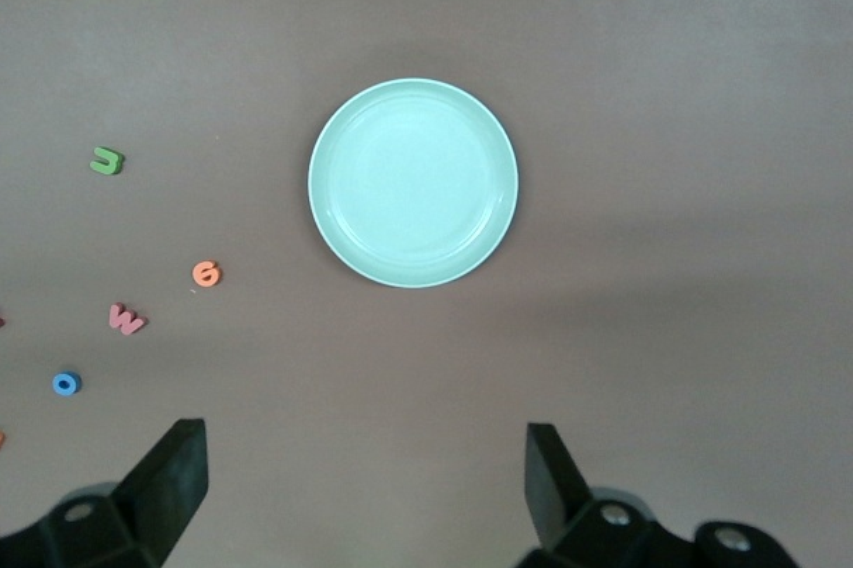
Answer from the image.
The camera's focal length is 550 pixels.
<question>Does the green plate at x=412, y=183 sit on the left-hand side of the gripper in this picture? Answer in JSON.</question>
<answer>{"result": false}</answer>
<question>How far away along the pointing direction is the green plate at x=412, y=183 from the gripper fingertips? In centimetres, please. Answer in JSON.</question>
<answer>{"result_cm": 38.1}</answer>
